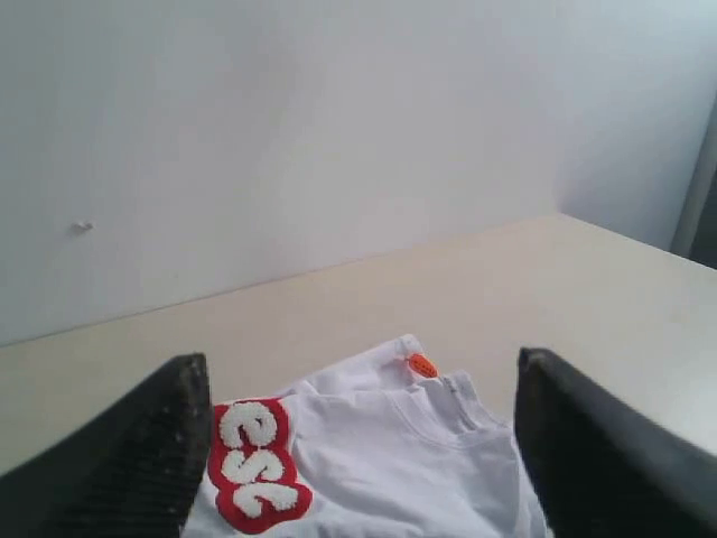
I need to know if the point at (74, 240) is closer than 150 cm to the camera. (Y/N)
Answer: Y
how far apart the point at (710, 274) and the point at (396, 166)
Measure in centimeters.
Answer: about 52.2 cm
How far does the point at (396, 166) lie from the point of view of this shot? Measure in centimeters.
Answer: about 82.3 cm
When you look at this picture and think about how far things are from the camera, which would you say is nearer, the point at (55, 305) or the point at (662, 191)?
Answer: the point at (55, 305)
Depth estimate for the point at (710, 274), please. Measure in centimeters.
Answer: about 87.0 cm
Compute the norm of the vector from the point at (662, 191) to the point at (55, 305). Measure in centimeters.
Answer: about 129.1 cm
